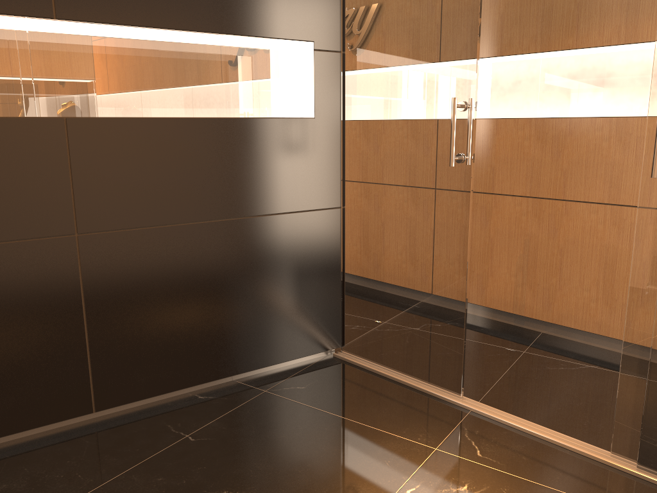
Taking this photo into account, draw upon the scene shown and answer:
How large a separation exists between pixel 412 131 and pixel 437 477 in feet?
5.38

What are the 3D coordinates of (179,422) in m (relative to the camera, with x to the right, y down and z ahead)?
(-0.72, 0.86, 2.77)

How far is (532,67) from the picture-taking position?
3.66 m

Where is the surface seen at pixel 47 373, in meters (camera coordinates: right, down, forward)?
(-1.29, 0.58, 2.61)

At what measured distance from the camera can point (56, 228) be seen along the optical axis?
252cm

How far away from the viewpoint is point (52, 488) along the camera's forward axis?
2272 millimetres

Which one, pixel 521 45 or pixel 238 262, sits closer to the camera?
pixel 238 262

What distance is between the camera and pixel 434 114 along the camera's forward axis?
280cm

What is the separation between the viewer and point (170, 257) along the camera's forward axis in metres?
2.84

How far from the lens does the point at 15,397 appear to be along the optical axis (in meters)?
2.55

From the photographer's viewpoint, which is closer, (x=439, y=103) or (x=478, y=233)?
(x=439, y=103)

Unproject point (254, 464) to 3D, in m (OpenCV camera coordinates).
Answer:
(-0.32, 0.93, 2.42)

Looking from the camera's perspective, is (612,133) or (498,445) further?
(612,133)

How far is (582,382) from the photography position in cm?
318

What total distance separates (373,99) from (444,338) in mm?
1330

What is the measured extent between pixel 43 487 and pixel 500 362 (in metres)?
2.49

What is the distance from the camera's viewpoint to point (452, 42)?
8.77 ft

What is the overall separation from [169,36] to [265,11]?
0.53 meters

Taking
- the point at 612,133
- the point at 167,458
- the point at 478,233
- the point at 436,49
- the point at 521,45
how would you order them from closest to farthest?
the point at 167,458 < the point at 436,49 < the point at 612,133 < the point at 521,45 < the point at 478,233

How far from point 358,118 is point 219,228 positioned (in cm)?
98

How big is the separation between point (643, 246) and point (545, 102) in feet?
5.57

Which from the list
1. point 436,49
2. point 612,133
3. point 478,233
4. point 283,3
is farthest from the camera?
point 478,233

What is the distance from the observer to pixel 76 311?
2633mm
